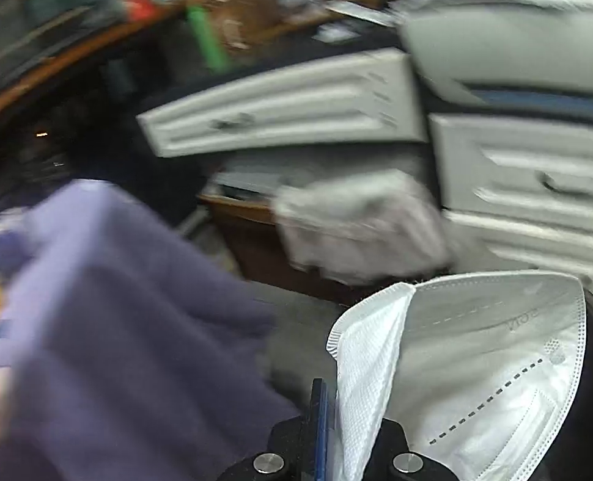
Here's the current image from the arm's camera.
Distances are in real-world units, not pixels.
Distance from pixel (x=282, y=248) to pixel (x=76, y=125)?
172.4 cm.

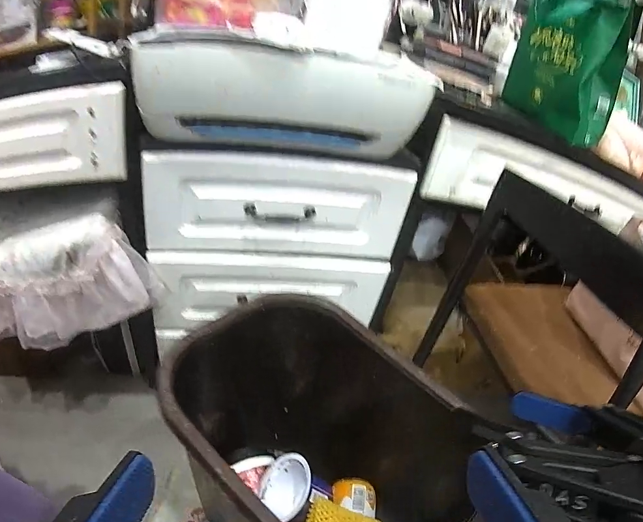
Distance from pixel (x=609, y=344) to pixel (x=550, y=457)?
61.4 cm.

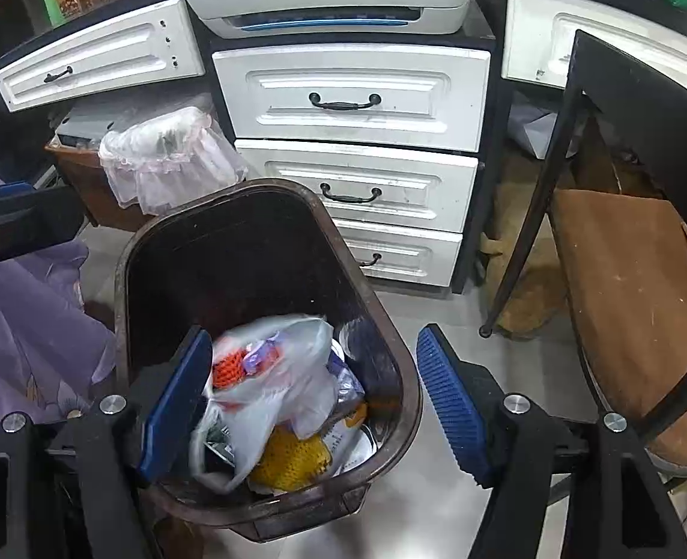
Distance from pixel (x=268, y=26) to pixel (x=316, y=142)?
21.9 cm.

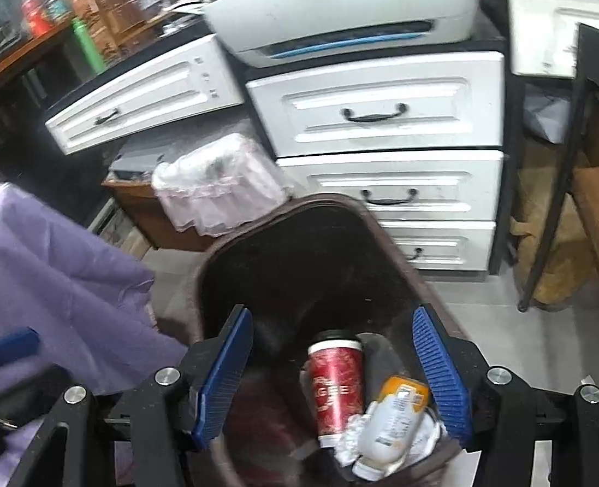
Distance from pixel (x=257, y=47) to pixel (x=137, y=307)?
50.0 cm.

